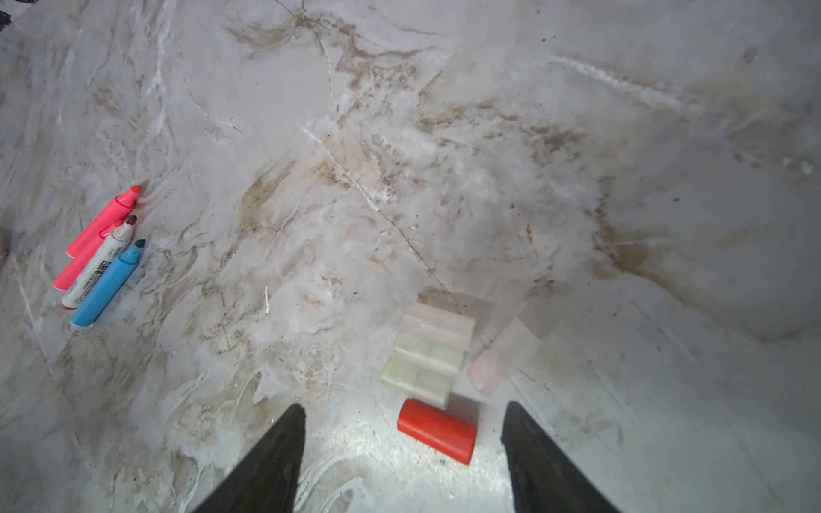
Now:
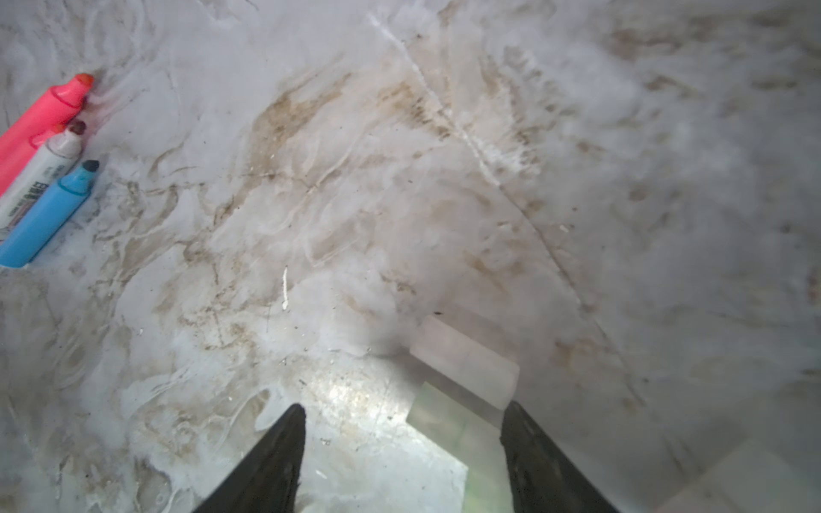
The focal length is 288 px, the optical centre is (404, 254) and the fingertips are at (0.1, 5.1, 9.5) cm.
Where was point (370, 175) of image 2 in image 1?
[310, 217]
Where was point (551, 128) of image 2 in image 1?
[399, 174]
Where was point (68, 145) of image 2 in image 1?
[125, 232]
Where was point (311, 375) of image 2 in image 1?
[286, 354]
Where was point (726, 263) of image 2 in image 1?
[490, 230]
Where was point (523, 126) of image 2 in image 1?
[385, 175]
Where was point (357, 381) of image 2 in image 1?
[314, 350]
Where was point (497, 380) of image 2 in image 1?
[391, 327]
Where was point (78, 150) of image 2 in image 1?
[131, 235]
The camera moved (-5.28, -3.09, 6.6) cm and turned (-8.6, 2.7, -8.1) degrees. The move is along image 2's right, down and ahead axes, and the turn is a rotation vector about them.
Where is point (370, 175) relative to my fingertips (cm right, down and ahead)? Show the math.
Match in image 1: (310, 217)
Lens distortion: small
With the camera's turn undone = (310, 217) rotated by (8.6, -2.7, 8.1) degrees = (301, 156)
Shift in x = 301 - 370 = -69 px
Pixels from centre = 301 - 404 = -103 px
Depth = (focal length * move right - pixels from centre * move ahead) / shift = (288 * (-5.28) - (-103) * 6.6) / (-69) = (-1520.64 - (-679.8)) / (-69) = -840.84 / (-69) = 12.2 cm
Right of the camera: about -1.4 cm
Down from the camera: about -3.1 cm
Offset = (right, down, depth) - fingertips = (-1.4, -3.1, 12.2) - (0.1, 5.1, 9.5) = (-1.5, -8.2, 2.7) cm
If I closed now, would that point be between the fingertips? no
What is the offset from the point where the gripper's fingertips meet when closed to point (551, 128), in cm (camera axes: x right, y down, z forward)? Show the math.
Match in image 1: (399, 174)
Lens distortion: small
With the camera's turn undone = (399, 174) rotated by (8.6, -2.7, 8.1) degrees = (400, 124)
Shift in x = 400 - 551 = -151 px
Pixels from centre = 400 - 404 = -4 px
Depth = (focal length * move right - pixels from centre * move ahead) / shift = (288 * (-5.28) - (-4) * 6.6) / (-151) = (-1520.64 - (-26.4)) / (-151) = -1494.24 / (-151) = 9.9 cm
Right of the camera: about 5.0 cm
Down from the camera: about -4.1 cm
Offset = (right, down, depth) - fingertips = (5.0, -4.1, 9.9) - (0.1, 5.1, 9.5) = (4.9, -9.2, 0.4) cm
If I closed now, would that point be between the fingertips? no
